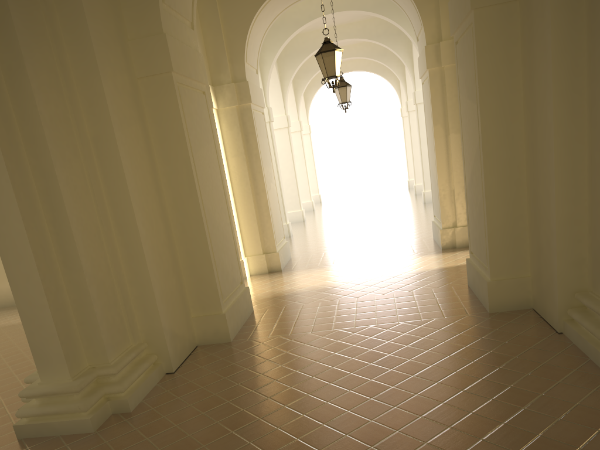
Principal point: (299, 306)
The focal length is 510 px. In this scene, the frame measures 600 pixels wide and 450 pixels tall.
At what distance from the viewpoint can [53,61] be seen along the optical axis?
5.26 metres

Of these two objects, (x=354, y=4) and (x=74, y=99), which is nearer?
(x=74, y=99)

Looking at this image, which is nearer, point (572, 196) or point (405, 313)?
point (572, 196)

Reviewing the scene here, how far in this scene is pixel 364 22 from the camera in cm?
1797

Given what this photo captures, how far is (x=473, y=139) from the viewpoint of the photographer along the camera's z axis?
21.7 feet

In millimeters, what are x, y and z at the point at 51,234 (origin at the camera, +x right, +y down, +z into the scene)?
(-2554, -747, 5268)

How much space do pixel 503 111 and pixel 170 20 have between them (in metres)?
4.25

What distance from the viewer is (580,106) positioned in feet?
16.4

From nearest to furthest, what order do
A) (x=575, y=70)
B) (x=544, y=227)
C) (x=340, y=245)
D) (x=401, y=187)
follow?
1. (x=575, y=70)
2. (x=544, y=227)
3. (x=340, y=245)
4. (x=401, y=187)

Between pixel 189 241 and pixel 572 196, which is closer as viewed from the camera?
pixel 572 196

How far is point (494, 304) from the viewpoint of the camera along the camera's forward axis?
21.7 ft

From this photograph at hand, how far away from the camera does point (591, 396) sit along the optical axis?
14.1ft

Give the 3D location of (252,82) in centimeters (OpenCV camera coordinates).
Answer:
(-102, -482, 1101)

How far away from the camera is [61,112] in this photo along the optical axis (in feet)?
17.4

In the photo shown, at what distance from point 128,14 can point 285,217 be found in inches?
409

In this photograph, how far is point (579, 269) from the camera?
5449mm

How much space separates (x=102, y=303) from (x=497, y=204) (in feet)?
15.8

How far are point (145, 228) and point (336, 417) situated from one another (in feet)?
10.7

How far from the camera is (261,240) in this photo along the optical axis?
11.4 m

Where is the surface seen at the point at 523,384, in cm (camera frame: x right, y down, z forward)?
(205, 71, 470)

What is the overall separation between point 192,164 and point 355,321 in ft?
10.0

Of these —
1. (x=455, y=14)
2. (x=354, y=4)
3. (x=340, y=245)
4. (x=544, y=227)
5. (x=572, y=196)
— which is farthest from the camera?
(x=354, y=4)

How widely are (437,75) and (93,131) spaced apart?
7098mm
